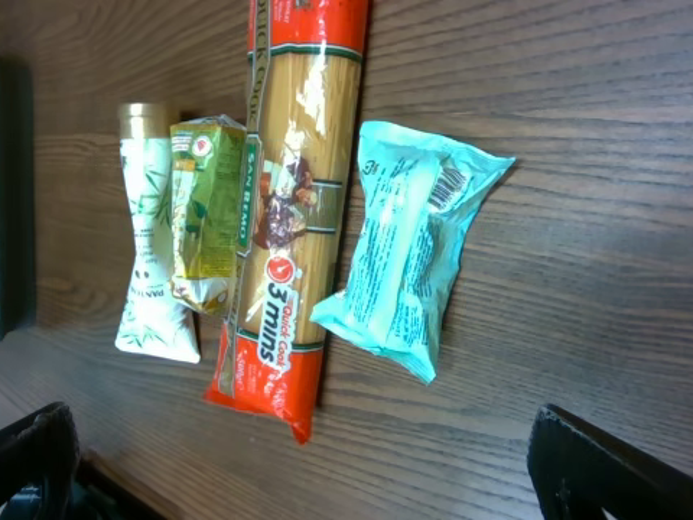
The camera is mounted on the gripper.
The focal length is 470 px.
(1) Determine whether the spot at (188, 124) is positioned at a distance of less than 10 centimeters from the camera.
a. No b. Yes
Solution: a
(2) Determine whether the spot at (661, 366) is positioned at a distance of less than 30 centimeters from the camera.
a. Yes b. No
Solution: a
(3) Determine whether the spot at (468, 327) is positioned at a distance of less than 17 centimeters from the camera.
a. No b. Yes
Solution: a
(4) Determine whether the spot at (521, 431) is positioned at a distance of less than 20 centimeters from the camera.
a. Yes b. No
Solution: b
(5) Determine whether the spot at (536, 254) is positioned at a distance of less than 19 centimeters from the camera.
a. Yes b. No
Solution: b
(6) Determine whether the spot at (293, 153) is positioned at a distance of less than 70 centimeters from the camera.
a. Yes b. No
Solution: a
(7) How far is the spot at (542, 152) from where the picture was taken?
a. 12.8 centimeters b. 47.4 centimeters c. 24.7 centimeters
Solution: c
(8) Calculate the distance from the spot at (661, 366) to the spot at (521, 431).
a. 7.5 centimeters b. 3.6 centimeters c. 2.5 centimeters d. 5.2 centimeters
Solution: a
